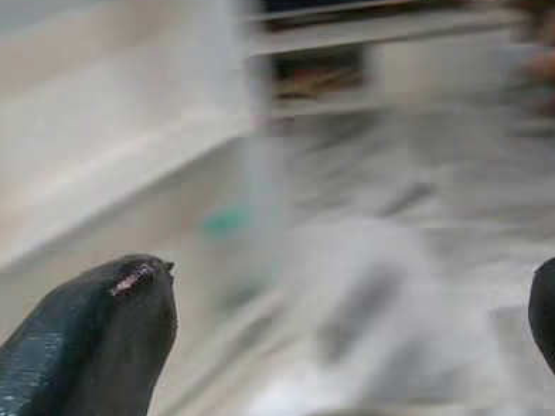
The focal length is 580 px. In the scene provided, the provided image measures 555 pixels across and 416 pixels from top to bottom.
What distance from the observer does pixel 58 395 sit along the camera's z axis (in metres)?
0.063

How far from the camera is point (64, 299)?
78mm

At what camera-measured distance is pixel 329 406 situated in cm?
104.1

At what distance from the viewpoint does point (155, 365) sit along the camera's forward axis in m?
0.093

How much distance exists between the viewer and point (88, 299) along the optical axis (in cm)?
7.8

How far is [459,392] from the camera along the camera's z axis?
102.2 centimetres

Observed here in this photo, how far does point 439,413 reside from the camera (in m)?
0.990

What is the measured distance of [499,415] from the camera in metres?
0.969
